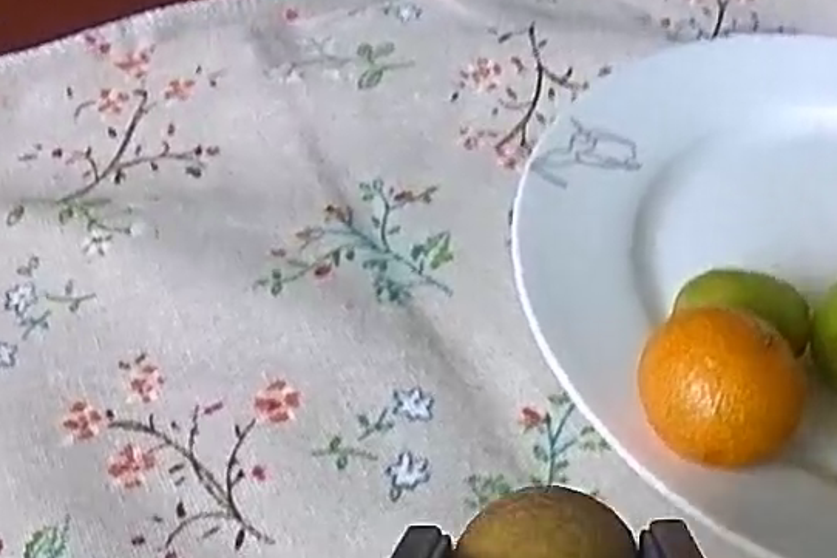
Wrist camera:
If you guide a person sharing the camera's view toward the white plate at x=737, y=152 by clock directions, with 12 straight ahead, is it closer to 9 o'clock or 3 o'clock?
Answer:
3 o'clock
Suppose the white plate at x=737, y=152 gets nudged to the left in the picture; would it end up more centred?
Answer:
Yes
